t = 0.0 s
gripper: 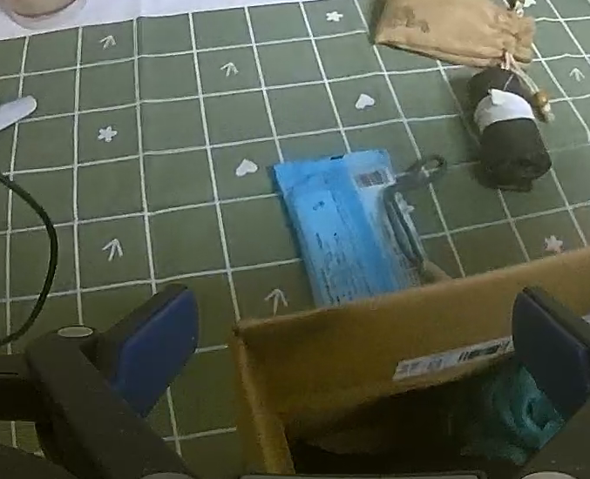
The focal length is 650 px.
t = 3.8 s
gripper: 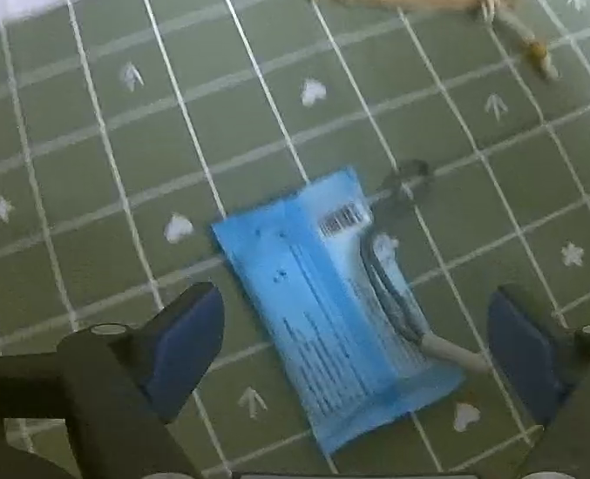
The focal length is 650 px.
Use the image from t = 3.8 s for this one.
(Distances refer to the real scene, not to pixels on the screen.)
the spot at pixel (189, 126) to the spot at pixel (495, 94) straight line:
180 mm
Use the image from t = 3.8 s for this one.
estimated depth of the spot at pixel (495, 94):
365 mm
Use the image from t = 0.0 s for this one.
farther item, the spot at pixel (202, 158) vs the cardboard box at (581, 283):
the spot at pixel (202, 158)
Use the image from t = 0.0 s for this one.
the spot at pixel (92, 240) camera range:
410 mm
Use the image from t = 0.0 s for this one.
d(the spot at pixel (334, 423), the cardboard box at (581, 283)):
122 mm
